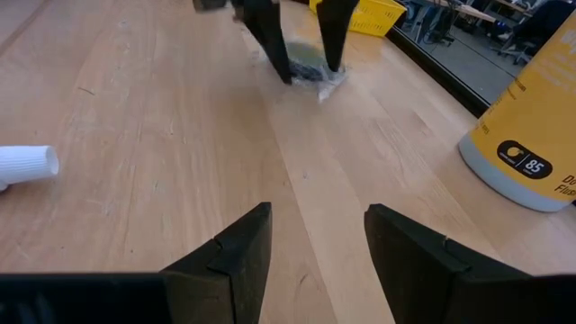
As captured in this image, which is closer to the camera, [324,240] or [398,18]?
[324,240]

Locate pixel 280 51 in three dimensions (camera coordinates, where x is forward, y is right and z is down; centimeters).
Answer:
(25.2, -0.9, -9.7)

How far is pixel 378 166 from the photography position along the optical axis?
0.245 m

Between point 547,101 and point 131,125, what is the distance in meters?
0.308

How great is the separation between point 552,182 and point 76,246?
33.2 cm

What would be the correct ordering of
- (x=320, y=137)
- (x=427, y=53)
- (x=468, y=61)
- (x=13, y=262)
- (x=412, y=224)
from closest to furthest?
(x=412, y=224) < (x=13, y=262) < (x=320, y=137) < (x=427, y=53) < (x=468, y=61)

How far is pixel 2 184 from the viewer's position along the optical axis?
5.14 inches

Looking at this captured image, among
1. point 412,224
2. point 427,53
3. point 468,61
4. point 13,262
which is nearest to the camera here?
point 412,224

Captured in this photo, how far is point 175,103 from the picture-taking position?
0.738ft

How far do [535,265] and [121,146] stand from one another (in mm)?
300

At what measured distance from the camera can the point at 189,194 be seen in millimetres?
168

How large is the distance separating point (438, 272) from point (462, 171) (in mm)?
257

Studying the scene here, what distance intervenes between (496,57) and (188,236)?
14.167 ft

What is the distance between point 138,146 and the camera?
18.2cm

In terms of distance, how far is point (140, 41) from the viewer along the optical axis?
277 millimetres

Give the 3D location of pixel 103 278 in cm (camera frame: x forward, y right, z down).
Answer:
(3.5, -2.3, 1.4)

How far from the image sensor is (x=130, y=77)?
23.2cm

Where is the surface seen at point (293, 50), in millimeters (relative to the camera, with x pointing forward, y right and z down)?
(345, 4, -135)

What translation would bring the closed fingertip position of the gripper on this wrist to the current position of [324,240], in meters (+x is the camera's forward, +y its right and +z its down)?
(0.063, 0.009, 0.026)

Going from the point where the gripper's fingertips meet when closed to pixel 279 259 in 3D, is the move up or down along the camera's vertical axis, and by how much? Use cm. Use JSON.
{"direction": "down", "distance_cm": 3.2}

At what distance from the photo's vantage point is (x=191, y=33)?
1.062 feet

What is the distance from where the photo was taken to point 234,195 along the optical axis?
0.177m

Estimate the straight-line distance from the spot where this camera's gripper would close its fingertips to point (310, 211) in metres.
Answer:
0.078

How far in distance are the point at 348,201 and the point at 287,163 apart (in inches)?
2.01

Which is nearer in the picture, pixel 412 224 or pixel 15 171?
pixel 412 224

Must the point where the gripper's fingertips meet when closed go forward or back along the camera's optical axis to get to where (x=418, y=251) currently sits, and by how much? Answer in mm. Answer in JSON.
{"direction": "back", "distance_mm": 39}

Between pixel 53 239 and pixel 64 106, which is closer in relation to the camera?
pixel 53 239
